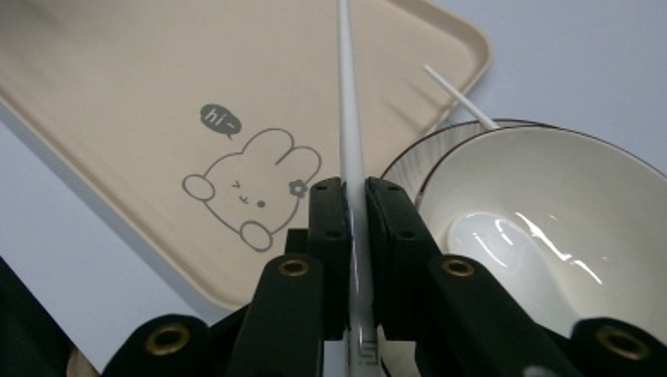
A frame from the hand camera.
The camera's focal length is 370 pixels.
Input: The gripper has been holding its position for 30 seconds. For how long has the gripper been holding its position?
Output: 30 seconds
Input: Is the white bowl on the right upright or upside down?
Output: The white bowl is upright.
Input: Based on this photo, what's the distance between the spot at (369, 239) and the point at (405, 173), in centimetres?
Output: 12
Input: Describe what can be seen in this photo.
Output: A black gripper holds a long, thin white object over a pale table. On the left is a beige tray with a cartoon rabbit and a speech bubble drawn on it. On the right is a white bowl with a dark rim, with a white spoon inside and another dish beneath it.
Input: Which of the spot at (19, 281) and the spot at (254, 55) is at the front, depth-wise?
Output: spot at (19, 281)
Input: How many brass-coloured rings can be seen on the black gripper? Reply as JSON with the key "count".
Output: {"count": 4}
